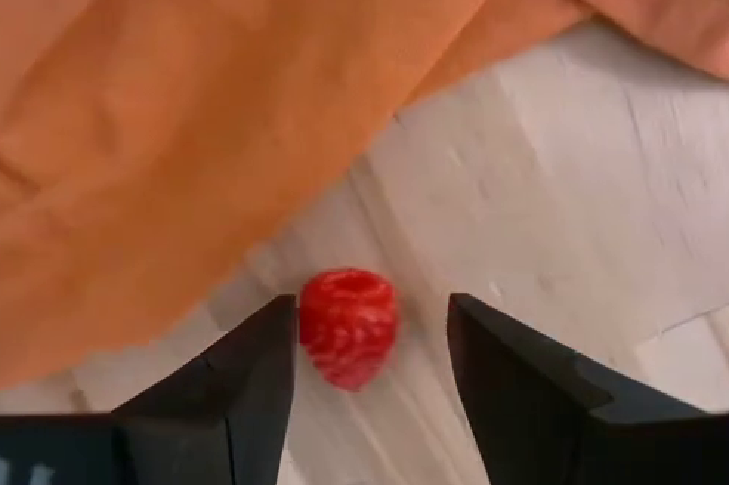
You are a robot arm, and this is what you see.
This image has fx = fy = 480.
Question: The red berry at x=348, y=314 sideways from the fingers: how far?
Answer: 0.8 cm to the left.

